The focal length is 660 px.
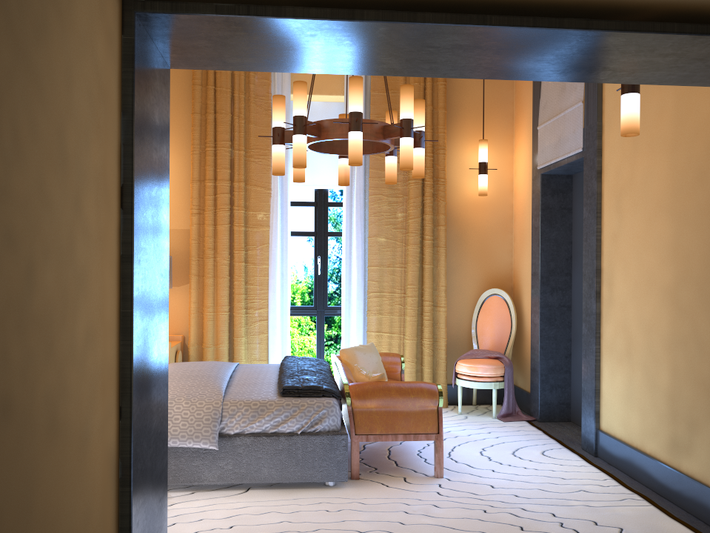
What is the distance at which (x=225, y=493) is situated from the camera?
3.80 metres

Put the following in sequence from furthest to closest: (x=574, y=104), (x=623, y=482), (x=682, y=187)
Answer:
(x=574, y=104) > (x=623, y=482) > (x=682, y=187)

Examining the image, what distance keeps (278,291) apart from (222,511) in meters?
2.88

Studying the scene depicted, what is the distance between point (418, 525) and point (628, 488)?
57.2 inches

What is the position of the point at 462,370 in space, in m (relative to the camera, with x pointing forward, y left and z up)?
(5.88, -0.96, -0.93)

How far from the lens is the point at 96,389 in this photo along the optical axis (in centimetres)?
181

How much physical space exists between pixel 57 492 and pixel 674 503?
341 cm

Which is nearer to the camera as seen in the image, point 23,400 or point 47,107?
point 23,400

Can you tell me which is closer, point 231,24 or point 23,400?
point 23,400

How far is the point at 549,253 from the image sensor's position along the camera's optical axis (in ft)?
18.8

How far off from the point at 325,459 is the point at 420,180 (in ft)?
10.3

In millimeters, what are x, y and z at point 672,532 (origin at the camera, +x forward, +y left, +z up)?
(3271, -1588, -1329)

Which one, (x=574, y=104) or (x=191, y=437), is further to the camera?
(x=574, y=104)

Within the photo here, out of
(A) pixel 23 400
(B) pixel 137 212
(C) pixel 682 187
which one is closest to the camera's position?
(A) pixel 23 400

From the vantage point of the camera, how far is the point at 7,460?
125 cm

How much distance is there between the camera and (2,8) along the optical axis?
1224 millimetres

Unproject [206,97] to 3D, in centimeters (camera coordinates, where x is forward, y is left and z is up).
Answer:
(609, 137, 156)

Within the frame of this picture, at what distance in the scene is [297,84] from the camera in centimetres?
408

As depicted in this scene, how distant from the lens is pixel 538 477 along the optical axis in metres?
4.13

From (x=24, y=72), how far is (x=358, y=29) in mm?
1173

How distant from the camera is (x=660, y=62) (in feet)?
8.27

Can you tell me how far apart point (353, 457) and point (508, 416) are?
226cm

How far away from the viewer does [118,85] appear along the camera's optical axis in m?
2.03
